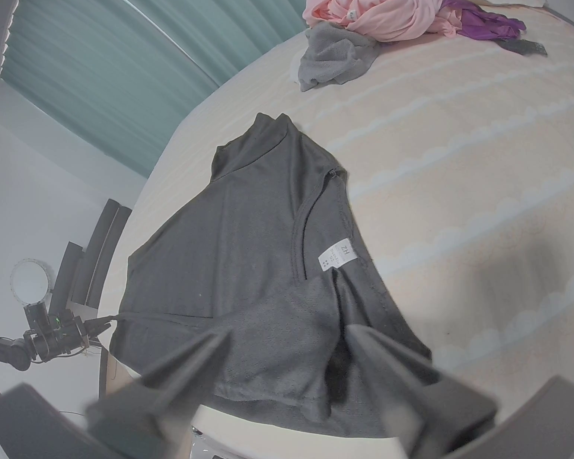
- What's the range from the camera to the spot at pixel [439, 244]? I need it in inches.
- 4.7 in
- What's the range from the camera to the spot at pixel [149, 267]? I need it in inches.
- 14.6 in
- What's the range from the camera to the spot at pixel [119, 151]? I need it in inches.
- 67.1 in
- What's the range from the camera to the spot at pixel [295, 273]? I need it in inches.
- 6.7 in
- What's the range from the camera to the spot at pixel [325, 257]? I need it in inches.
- 6.3 in
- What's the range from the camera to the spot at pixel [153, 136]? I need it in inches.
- 64.2 in
